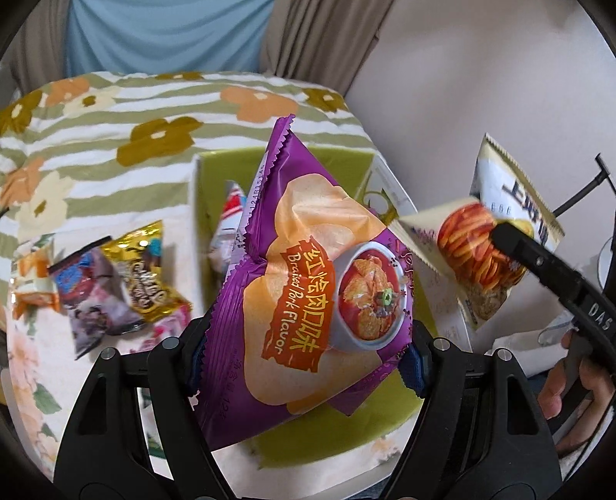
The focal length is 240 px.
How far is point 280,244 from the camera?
0.085 meters

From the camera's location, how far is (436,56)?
637 millimetres

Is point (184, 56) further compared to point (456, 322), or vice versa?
point (184, 56)

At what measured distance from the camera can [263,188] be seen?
8.9 centimetres

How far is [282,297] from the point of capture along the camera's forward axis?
3.00 inches

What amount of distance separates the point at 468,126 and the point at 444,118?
0.117 metres

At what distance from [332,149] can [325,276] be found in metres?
0.269

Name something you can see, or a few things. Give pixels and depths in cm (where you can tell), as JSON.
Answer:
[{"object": "gold pack", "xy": [142, 269], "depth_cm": 22.0}, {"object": "green bin", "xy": [346, 434]}, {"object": "orange pack", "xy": [30, 277]}, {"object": "Oishi bag", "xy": [511, 196]}, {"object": "dark pack", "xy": [87, 299]}, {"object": "wall", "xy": [461, 77], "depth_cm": 56.1}]

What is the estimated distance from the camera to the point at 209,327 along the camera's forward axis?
3.32 inches

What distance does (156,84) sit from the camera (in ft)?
2.367

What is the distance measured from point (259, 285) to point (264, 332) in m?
0.017

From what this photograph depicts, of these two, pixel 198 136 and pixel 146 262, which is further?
pixel 198 136

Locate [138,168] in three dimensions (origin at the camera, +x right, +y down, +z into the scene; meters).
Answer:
(-0.490, -0.196, 0.533)

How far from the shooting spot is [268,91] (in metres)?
0.923

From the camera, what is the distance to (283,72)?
44.30 inches

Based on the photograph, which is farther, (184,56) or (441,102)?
(184,56)

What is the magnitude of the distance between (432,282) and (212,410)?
280 millimetres

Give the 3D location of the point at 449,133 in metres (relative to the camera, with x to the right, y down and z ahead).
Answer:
(0.494, -0.364, 0.672)
